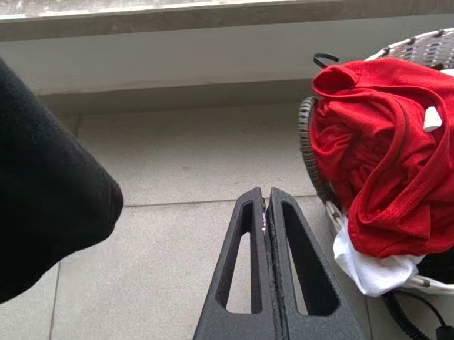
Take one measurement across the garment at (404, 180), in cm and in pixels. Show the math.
Real size ≈ 21.8 cm
Edges: (391, 58), (413, 254)
Size in the image = √((413 − 391)² + (254 − 58)²) = 197 px
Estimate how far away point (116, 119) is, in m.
0.900
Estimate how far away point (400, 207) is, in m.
0.368
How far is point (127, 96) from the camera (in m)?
0.855
